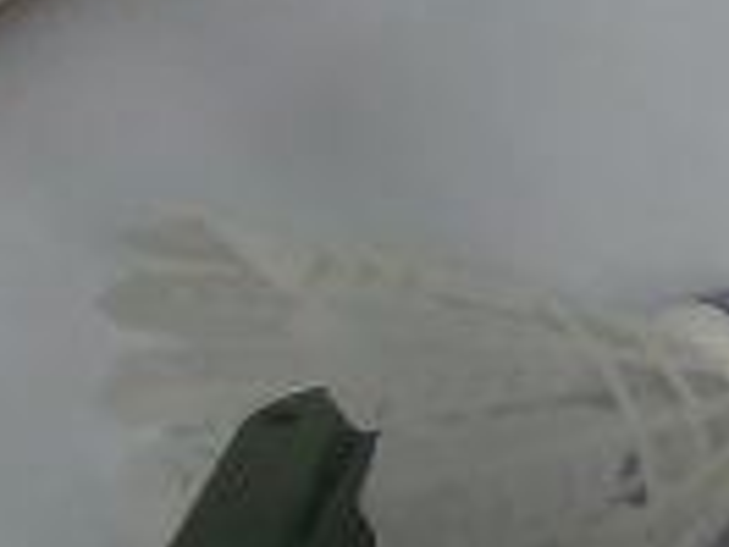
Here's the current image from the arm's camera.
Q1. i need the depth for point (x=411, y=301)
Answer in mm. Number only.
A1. 110

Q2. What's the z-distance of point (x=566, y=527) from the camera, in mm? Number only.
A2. 96

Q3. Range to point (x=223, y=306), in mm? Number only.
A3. 129

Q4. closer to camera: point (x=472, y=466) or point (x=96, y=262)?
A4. point (x=472, y=466)

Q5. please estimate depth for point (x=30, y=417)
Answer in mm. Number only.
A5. 141

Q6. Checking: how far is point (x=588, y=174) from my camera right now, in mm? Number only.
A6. 161

